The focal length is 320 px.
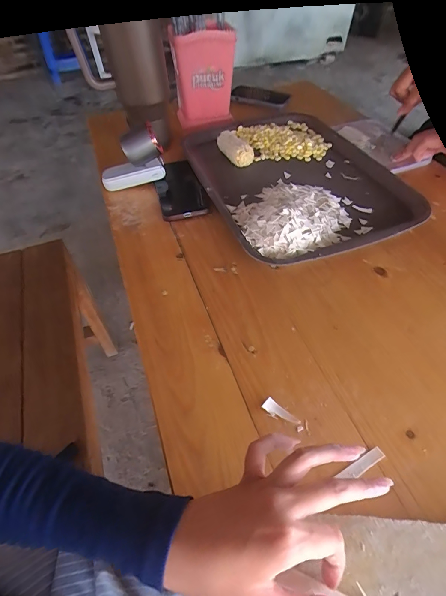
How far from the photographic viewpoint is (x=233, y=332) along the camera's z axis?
14.96 inches

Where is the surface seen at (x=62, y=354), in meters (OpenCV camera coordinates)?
(-0.305, 0.108, 0.617)

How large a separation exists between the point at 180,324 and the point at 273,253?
16.2 centimetres

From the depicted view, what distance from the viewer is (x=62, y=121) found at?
205.6 centimetres

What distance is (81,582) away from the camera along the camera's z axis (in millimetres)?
307

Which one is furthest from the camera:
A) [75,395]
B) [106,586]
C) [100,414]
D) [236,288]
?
[100,414]

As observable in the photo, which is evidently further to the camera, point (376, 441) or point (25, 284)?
point (25, 284)

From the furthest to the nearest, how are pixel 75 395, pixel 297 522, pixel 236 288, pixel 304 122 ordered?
pixel 304 122 → pixel 75 395 → pixel 236 288 → pixel 297 522

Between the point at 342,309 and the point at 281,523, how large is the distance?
25.2 centimetres

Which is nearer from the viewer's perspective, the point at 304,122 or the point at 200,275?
the point at 200,275

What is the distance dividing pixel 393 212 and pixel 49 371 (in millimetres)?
645

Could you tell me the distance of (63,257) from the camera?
2.464 ft

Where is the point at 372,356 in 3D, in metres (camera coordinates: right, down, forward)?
(0.163, 0.064, 0.355)

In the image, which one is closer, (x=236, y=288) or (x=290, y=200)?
(x=236, y=288)

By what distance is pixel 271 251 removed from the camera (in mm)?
446

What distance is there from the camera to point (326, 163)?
1.933 feet

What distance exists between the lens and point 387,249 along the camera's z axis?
459 mm

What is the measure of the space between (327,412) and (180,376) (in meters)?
0.155

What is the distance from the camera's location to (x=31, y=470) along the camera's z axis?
27.2cm

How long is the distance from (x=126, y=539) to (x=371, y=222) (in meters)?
0.480

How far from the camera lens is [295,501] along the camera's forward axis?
8.66 inches

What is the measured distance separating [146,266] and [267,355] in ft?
0.677

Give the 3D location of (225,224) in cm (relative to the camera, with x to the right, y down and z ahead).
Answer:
(0.4, -11.3, 49.9)
